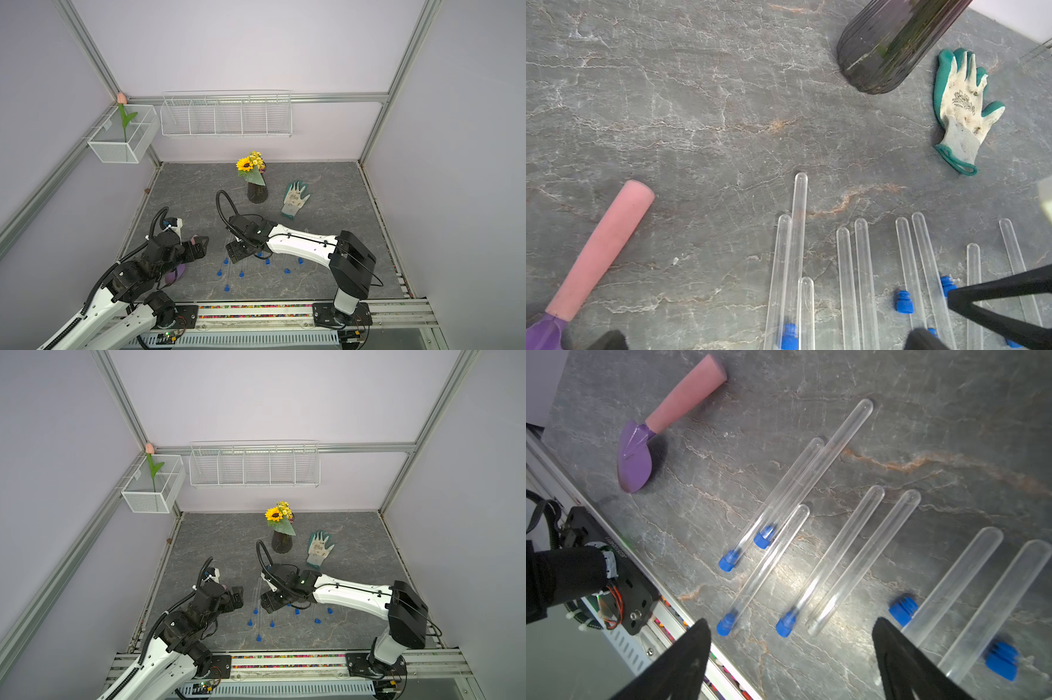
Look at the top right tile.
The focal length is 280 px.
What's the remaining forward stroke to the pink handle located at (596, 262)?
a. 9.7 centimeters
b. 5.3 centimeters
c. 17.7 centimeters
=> a
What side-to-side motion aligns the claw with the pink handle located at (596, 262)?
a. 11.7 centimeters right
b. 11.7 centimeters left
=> b
